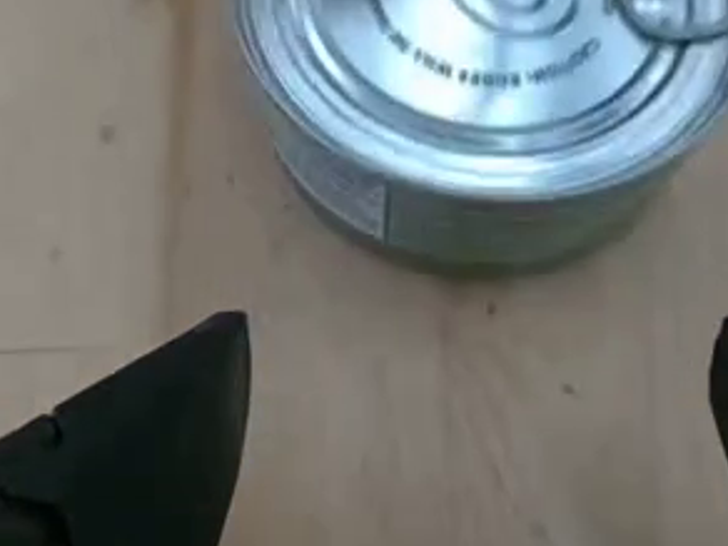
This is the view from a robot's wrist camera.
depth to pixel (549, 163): 11.1 cm
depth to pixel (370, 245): 14.5 cm
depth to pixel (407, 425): 13.4 cm
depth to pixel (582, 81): 11.6 cm
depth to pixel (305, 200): 14.9 cm
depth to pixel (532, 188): 11.0 cm
